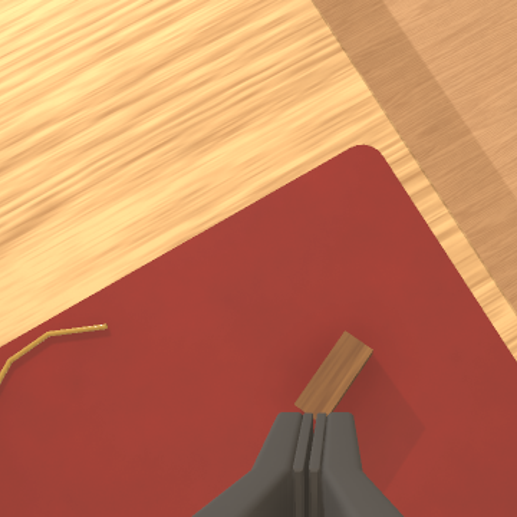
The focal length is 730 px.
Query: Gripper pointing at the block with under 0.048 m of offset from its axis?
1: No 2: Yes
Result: 1: No
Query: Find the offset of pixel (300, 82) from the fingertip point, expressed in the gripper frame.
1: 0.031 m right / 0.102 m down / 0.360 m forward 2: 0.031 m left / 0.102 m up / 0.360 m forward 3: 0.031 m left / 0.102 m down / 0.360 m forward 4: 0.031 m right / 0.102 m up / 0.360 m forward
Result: 2: 0.031 m left / 0.102 m up / 0.360 m forward
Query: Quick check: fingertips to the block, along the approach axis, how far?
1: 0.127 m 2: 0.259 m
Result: 2: 0.259 m
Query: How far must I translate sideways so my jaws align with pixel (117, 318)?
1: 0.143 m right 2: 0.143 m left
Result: 2: 0.143 m left
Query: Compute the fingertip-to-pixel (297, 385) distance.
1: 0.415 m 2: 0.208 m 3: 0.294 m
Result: 3: 0.294 m
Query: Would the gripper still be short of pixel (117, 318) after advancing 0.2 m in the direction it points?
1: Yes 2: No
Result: 1: Yes
